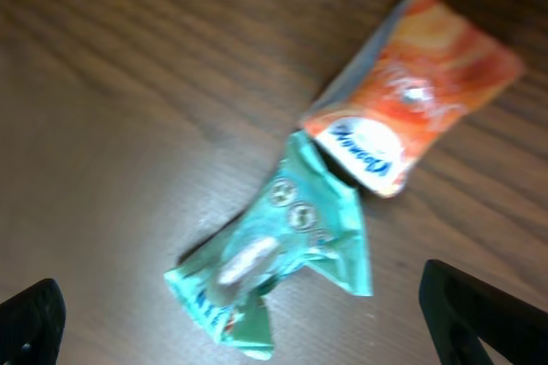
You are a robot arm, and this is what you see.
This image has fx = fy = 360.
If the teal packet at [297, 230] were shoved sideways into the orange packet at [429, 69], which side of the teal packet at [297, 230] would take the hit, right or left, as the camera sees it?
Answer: right
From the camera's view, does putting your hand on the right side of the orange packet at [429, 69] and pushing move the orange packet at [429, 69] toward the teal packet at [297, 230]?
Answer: yes
